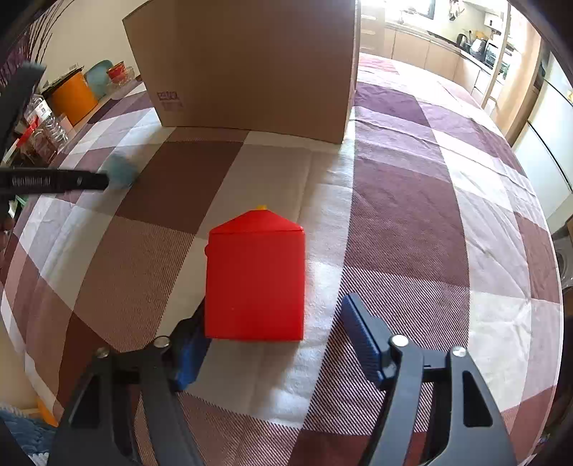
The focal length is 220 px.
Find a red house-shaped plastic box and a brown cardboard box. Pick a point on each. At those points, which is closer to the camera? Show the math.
Red house-shaped plastic box: at (255, 253), depth ≈ 8.4 cm
Brown cardboard box: at (261, 65), depth ≈ 12.7 cm
Compare the depths: 8.4 < 12.7
Closer to the camera: red house-shaped plastic box
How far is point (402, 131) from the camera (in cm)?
19.1
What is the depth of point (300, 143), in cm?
17.7
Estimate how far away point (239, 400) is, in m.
0.09
